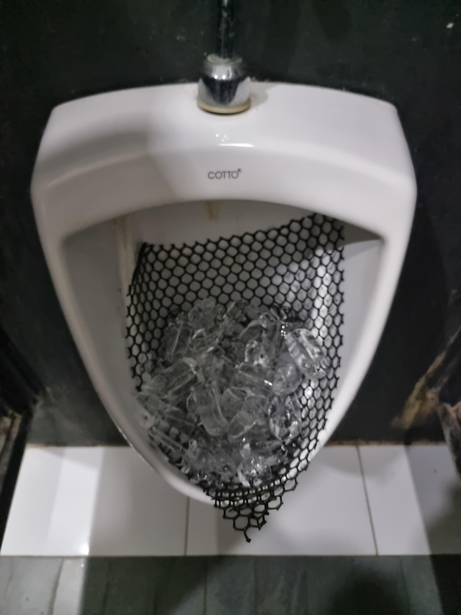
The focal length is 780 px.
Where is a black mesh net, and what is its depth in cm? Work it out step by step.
Position in the image: (256, 280)
Edges: (241, 237), (264, 523)
Size in pixels = √((264 − 241)² + (523 − 237)²) = 287 px
Physical size ≈ 26.0 cm
Distance from the camera = focal length × physical size / size in pixels = 780 × 26.0 / 287 = 70.7 cm
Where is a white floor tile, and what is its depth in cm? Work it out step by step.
Position in the image: (298, 517)
Edges: (187, 547), (364, 498)
Size in pixels = √((364 − 187)² + (547 − 498)²) = 184 px
Physical size ≈ 22.3 cm
Distance from the camera = focal length × physical size / size in pixels = 780 × 22.3 / 184 = 94.5 cm
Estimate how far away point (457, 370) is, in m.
0.886
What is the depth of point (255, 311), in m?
0.735
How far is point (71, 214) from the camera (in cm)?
58.4
